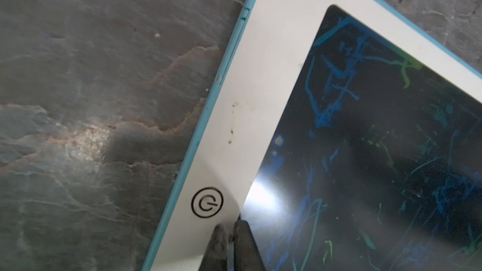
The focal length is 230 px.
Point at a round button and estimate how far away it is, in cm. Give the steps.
Position in the image: (207, 203)
Edges: (192, 210), (222, 195)
Size in pixels = sqrt((222 - 192)^2 + (210 - 195)^2) = 34 px
Actual size ≈ 1.3 cm
Depth = focal length * actual size / size in pixels = 230 * 1.3 / 34 = 8.8 cm
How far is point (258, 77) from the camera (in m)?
0.086
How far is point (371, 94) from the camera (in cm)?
10.0
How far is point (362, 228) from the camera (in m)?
0.115
